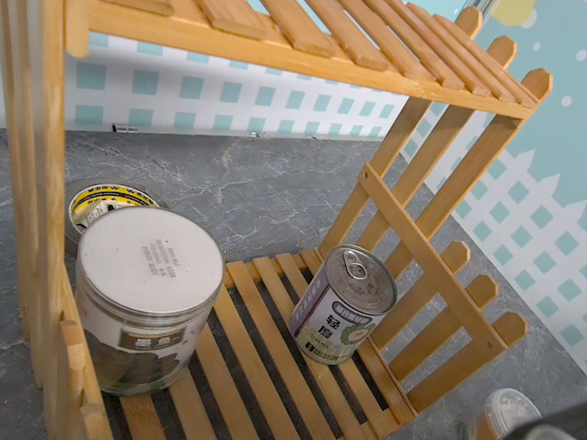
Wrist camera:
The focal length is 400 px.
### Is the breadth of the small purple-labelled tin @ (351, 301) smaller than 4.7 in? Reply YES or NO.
YES

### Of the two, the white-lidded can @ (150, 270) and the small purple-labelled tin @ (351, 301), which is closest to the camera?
white-lidded can

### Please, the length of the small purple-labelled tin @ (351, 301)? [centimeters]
11.0

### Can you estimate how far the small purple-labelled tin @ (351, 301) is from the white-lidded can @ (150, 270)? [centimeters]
16.1

